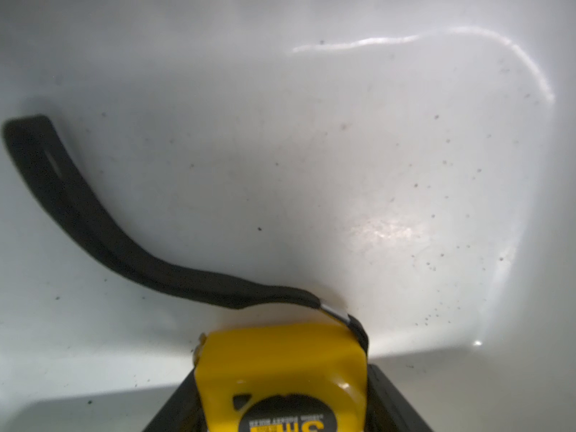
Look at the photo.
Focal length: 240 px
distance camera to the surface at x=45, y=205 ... 7 cm.
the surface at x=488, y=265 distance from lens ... 9 cm.
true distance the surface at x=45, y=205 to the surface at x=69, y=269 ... 2 cm.
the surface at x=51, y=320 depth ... 9 cm.
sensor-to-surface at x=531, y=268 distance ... 9 cm.
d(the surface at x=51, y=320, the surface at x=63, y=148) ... 6 cm.
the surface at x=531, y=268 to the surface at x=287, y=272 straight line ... 9 cm.
